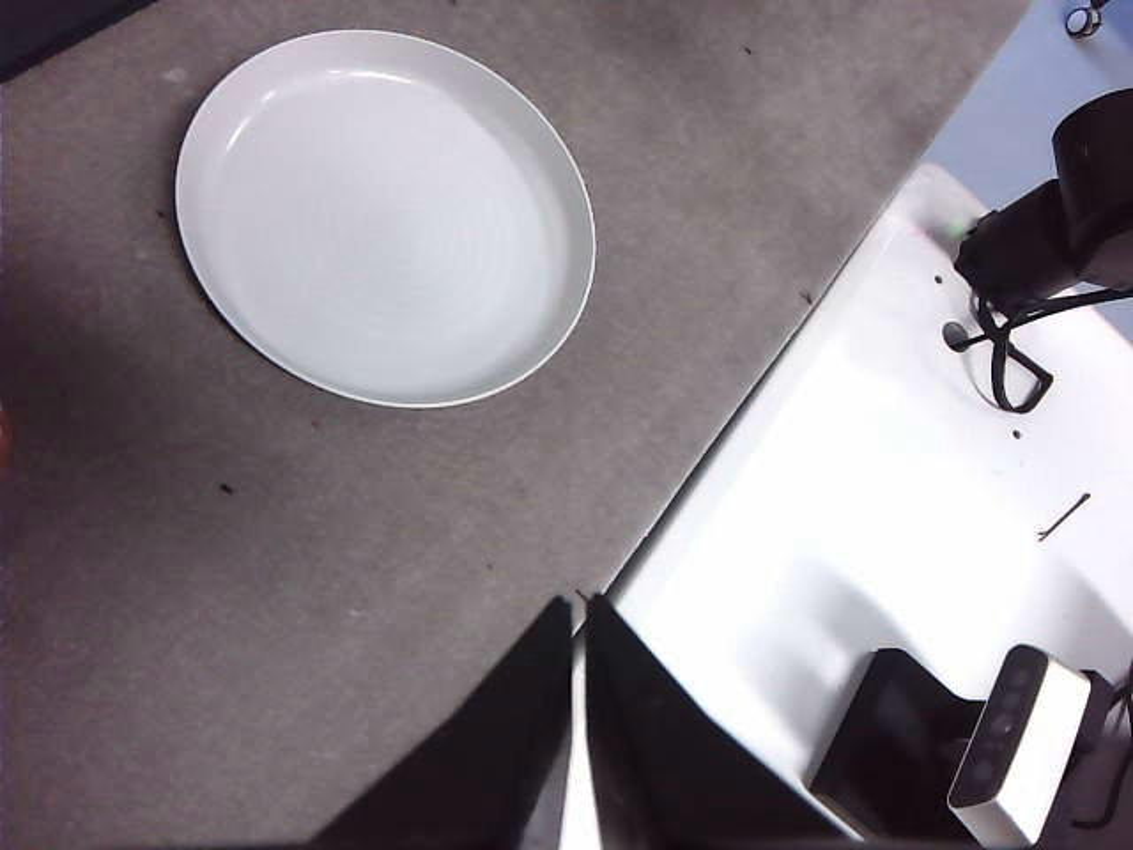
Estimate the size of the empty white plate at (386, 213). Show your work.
Physical size ≈ 18.7 cm
Edges: (206, 99), (565, 339)
Size in the image = sqrt((565 - 206)^2 + (339 - 99)^2) = 432 px
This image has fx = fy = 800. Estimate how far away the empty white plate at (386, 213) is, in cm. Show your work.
Depth = focal length * physical size / size in the image = 800 * 18.7 / 432 = 34.6 cm
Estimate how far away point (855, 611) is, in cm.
41.9
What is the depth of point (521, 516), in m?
0.37
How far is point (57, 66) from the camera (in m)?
0.34
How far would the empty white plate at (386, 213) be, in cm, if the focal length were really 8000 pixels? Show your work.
Depth = focal length * physical size / size in the image = 8000 * 18.7 / 432 = 346.3 cm
